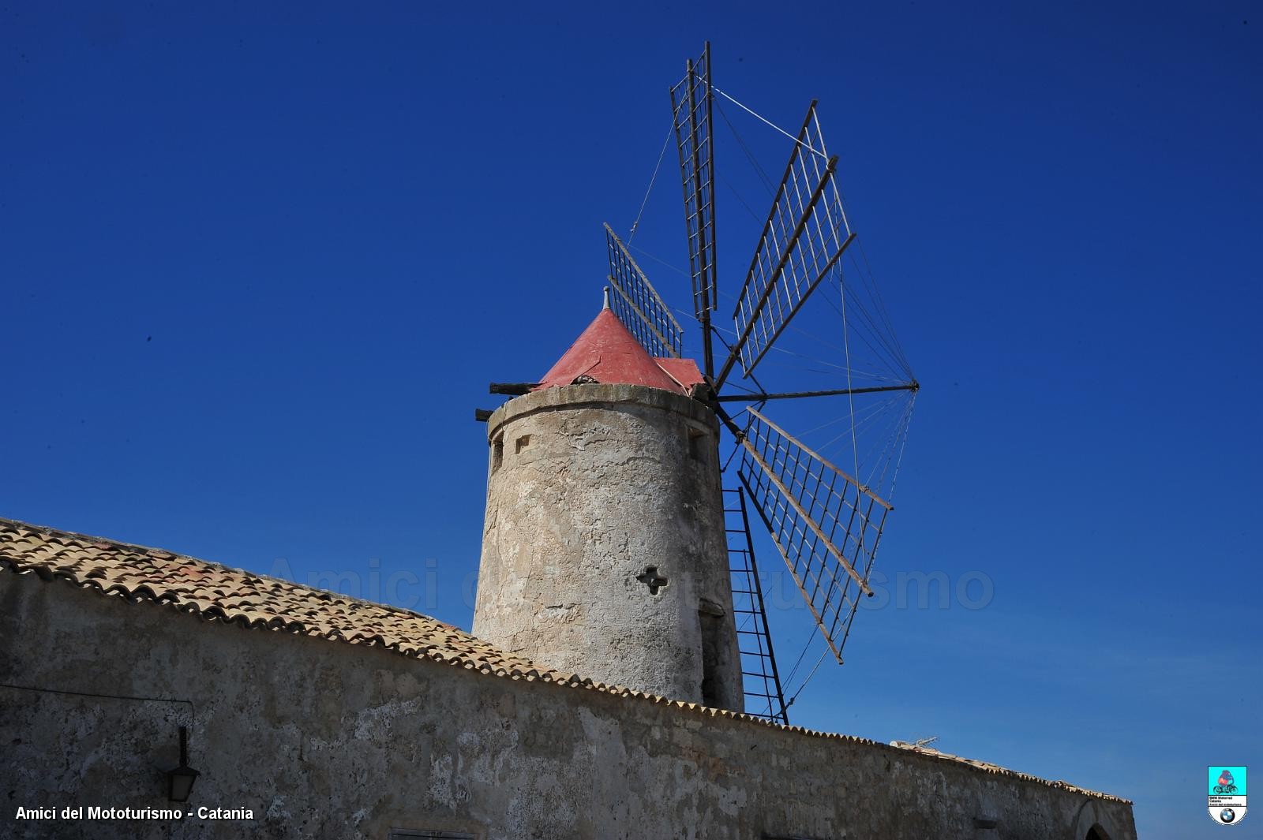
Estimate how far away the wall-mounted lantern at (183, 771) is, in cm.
546.5
